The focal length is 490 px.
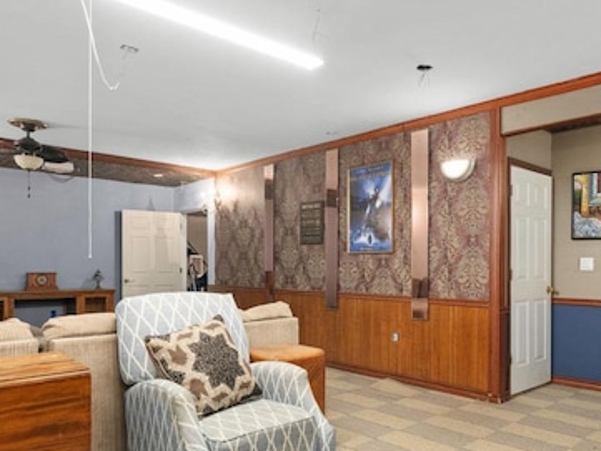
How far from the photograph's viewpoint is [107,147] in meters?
6.10

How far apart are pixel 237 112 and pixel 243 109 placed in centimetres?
12

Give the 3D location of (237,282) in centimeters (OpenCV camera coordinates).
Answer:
(-86, 80, 686)

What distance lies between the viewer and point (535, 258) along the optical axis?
4.37 m

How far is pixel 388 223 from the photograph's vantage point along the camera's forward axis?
189 inches

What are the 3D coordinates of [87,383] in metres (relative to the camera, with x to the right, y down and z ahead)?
(-0.80, 0.61, 1.88)

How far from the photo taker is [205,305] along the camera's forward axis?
2759 mm

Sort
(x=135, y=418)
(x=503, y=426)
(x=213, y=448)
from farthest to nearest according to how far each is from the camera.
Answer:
1. (x=503, y=426)
2. (x=135, y=418)
3. (x=213, y=448)

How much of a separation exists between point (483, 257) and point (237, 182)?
389 centimetres

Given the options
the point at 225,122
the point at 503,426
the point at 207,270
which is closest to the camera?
the point at 503,426

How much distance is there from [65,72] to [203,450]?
2986 mm

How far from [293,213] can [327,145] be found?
92 centimetres

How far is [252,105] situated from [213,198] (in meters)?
3.22

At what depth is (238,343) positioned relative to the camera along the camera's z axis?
2.74 meters

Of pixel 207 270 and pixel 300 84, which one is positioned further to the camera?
pixel 207 270

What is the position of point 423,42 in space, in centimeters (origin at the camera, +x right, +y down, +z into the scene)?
(75, -110, 301)

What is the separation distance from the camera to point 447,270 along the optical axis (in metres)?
4.30

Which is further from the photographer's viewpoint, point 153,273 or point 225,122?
point 153,273

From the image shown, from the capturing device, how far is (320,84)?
3.76 m

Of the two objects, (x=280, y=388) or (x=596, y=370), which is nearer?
(x=280, y=388)

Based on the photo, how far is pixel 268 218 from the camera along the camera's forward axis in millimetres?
6262

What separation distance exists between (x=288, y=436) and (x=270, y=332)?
134 centimetres

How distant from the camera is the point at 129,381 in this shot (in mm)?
2360
